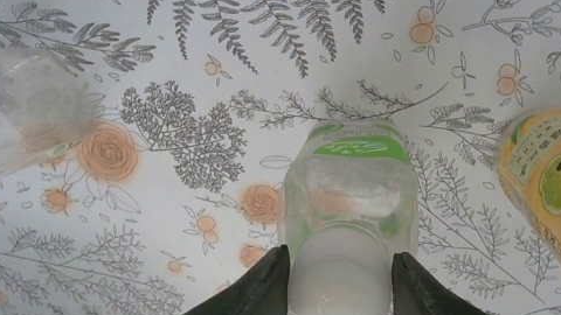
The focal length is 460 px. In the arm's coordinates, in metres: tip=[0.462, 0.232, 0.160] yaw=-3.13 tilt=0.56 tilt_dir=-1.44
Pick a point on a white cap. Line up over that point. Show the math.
White cap: at (339, 281)
Where the gripper would land: (340, 257)
Gap right in the image ≈ 0.001 m
Gap up in the image ≈ -0.001 m
Image right, in the arm's axes = (cos(yaw), sin(yaw)) = (cos(-3.13), sin(-3.13)) = (-1.000, -0.012)
Image up, in the arm's axes = (-sin(yaw), cos(yaw)) = (0.012, -1.000)
Move = gap right × image right + gap up × image up = 0.001 × (-1.000, -0.012) + (-0.001) × (0.012, -1.000) = (-0.001, 0.001) m
New position = tip + move = (0.462, 0.232) + (-0.001, 0.001) = (0.461, 0.233) m
Length of the move = √((-0.001)² + 0.001²) = 0.001 m
Lined up already (within 0.02 m)? 0.001 < 0.02, so yes
